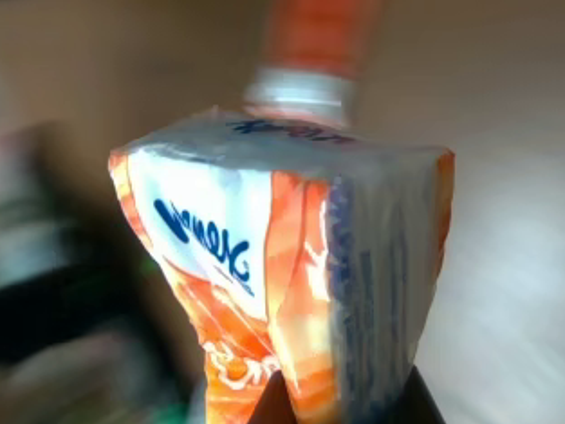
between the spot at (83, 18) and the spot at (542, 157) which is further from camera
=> The spot at (83, 18).
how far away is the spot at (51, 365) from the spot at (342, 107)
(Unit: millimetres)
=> 315 mm.
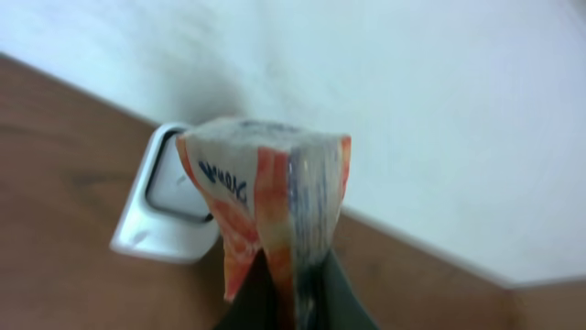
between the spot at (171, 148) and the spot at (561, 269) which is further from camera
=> The spot at (561, 269).
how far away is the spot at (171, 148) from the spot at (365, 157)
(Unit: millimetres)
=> 231 mm.
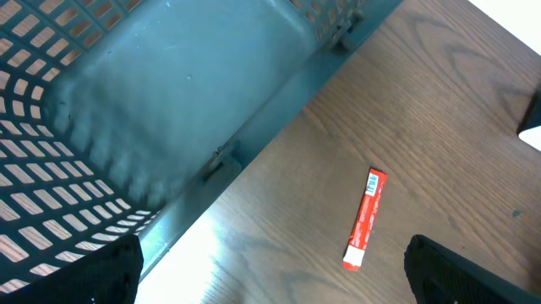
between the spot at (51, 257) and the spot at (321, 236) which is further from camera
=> The spot at (321, 236).
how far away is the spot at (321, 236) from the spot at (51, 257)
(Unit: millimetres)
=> 328 mm.
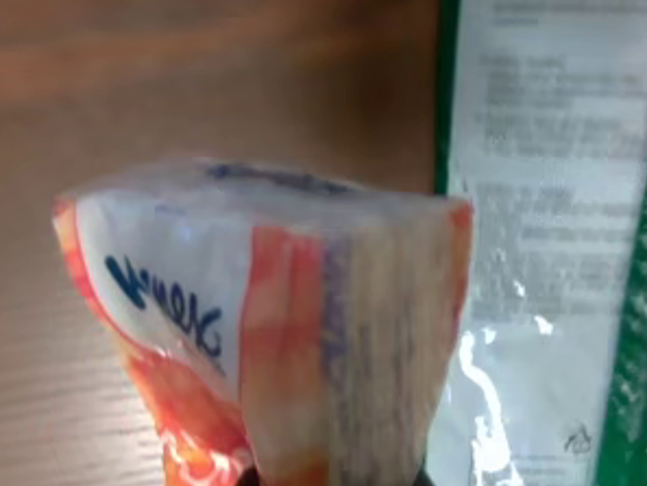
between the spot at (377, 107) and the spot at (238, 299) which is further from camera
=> The spot at (377, 107).
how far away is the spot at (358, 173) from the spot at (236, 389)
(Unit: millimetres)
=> 129 mm.
